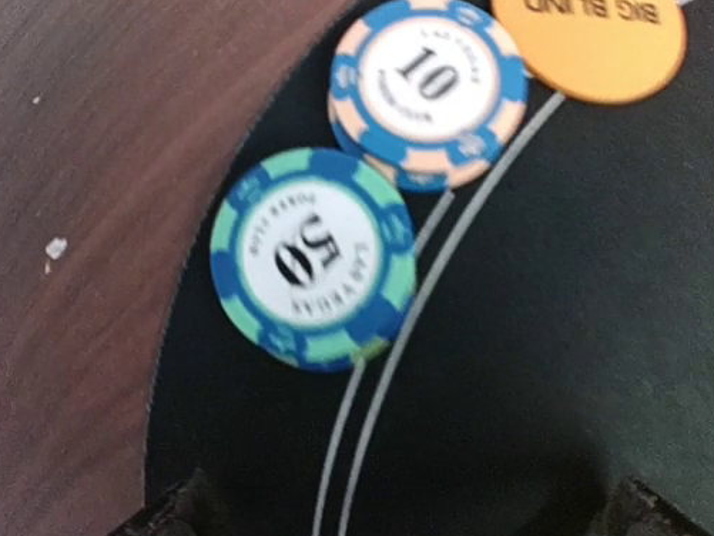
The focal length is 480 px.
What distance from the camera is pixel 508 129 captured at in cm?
8.8

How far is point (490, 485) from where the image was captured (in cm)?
9.7

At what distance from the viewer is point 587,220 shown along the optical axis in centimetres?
9.5

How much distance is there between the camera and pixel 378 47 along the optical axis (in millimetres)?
92

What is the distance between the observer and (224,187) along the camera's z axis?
10.6 cm

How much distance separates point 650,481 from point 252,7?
153 millimetres

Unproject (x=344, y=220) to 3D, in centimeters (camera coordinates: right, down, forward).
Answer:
(-0.2, -0.9, 8.9)

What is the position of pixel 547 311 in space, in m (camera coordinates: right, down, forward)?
(0.040, 0.009, 0.096)

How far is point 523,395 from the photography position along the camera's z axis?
0.096 m

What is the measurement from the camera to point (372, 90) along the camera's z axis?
0.302 ft

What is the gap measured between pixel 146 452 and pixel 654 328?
0.126 m

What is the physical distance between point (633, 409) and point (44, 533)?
0.174m

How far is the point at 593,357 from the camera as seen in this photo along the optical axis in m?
0.094

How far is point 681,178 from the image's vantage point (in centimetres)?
9.2

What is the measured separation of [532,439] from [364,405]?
0.038 metres

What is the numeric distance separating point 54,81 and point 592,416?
17.1 centimetres

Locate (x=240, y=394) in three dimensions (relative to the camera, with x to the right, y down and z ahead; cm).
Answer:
(-2.7, 2.9, 10.5)

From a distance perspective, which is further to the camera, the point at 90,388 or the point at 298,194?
the point at 90,388

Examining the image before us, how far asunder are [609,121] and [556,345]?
0.052m
